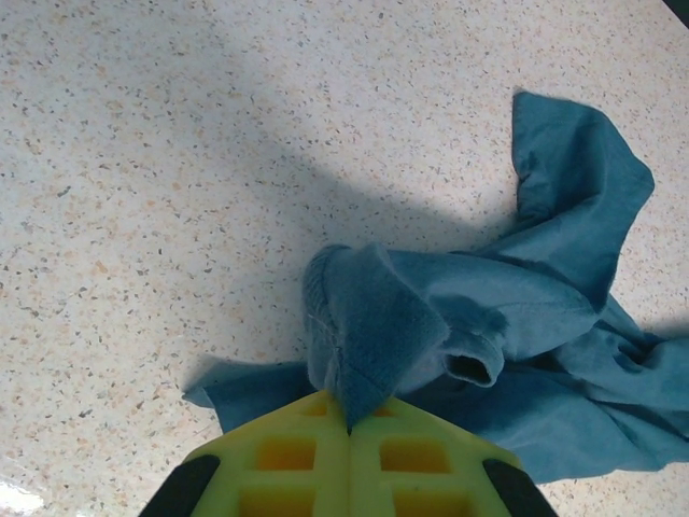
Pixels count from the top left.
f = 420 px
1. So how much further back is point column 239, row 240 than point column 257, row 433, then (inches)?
Something like 7.3 inches.
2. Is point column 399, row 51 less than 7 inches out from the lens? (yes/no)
no
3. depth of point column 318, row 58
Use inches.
I'd estimate 11.2 inches.
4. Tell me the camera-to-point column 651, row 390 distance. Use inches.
Depth: 12.4 inches.
